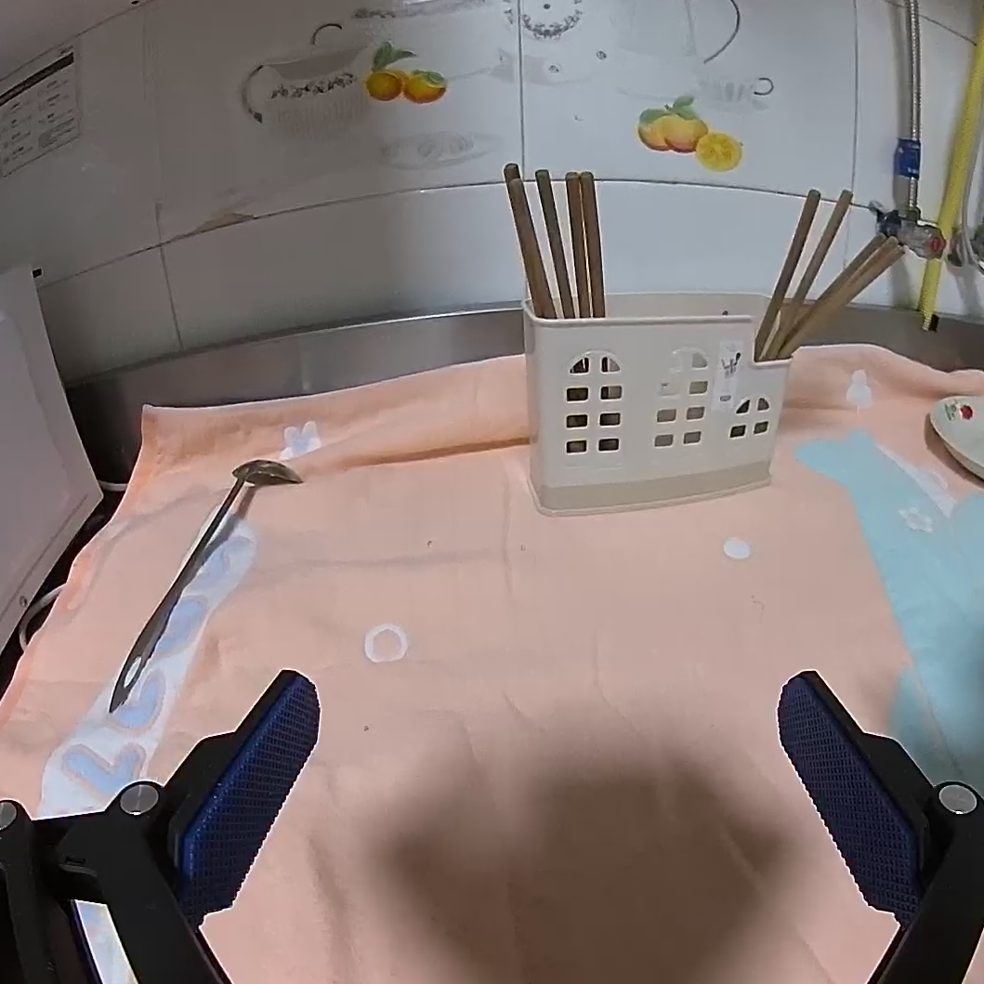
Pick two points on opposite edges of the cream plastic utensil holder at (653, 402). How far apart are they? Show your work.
Real size: about 15.4 cm
Edge pixels: (654, 293), (662, 502)
Size in pixels = sqrt((662 - 654)^2 + (502 - 293)^2) = 209 px
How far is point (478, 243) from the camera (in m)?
0.443
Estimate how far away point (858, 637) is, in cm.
30.1
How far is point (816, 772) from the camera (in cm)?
8.9
